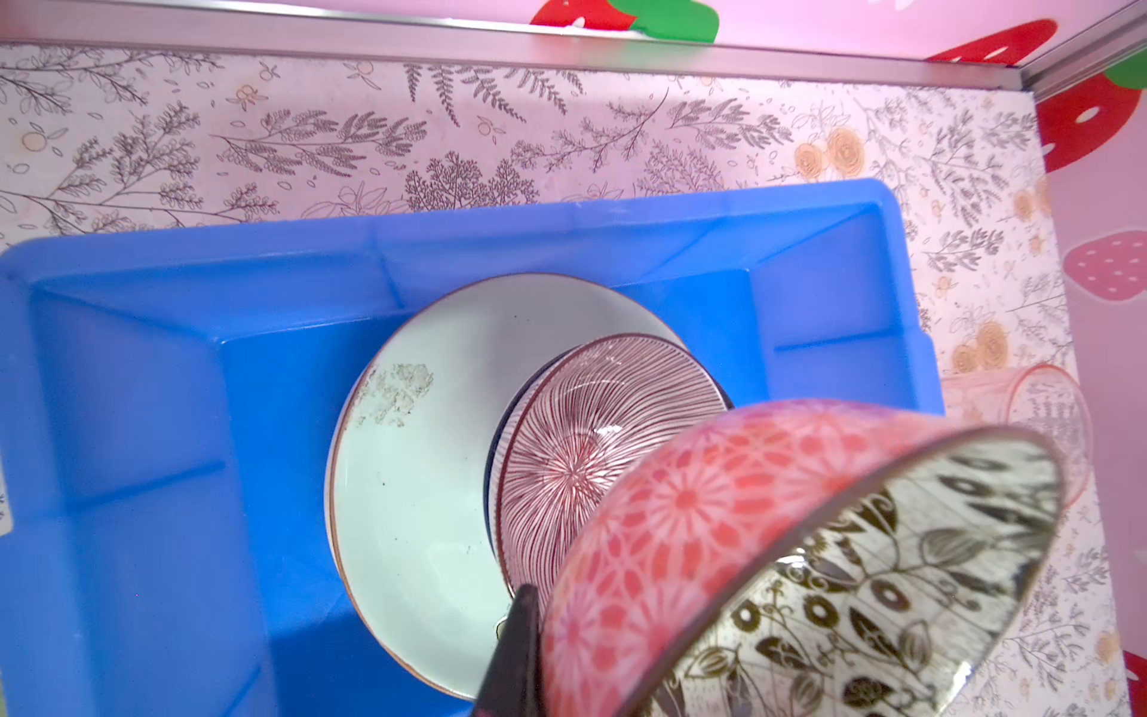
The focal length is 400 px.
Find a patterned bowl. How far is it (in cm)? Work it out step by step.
Position in the image: (623, 392)
Opposite edges: (491, 542), (675, 344)
Span in pixels = sqrt((675 - 491)^2 + (542 - 344)^2) = 270 px
Actual span: about 10.0 cm
Depth = focal length * actual span / span in pixels = 400 * 10.0 / 270 = 14.8 cm
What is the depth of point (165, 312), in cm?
15.7
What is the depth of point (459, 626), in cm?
19.7
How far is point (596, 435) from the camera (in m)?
0.17
